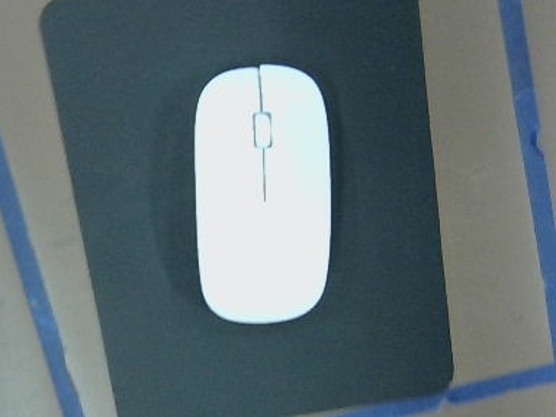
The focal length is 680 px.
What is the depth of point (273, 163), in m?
0.30
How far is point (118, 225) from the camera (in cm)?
31.0
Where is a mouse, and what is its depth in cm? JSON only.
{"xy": [262, 151], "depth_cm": 29.5}
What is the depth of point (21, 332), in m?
0.32
